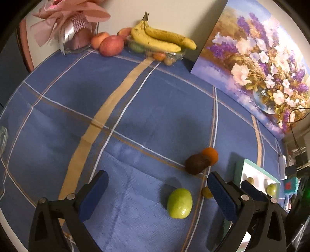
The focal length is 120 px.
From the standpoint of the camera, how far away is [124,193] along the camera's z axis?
16.4 centimetres

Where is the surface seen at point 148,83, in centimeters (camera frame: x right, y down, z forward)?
(-1.9, -12.5, 26.3)

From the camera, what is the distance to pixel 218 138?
25.1 cm

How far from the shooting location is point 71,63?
24.2cm

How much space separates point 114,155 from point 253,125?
0.451 metres

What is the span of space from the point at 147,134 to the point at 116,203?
0.424 feet

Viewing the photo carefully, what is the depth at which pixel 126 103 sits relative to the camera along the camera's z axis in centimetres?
22.6

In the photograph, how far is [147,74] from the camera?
0.907ft

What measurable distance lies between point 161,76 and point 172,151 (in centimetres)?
20.0

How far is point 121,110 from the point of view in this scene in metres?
0.218

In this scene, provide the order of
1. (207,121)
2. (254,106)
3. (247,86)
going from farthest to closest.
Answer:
1. (254,106)
2. (247,86)
3. (207,121)

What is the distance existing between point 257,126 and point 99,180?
1.675 feet

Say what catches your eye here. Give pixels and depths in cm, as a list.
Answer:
- green fruit (180,203): 14.8 cm

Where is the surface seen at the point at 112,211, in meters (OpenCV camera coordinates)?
(-0.068, 0.116, 0.147)

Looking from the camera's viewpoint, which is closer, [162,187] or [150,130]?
[162,187]

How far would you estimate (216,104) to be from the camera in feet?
0.980

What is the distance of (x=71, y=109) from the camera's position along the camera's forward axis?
0.627 ft

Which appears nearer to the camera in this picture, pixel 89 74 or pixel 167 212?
pixel 167 212
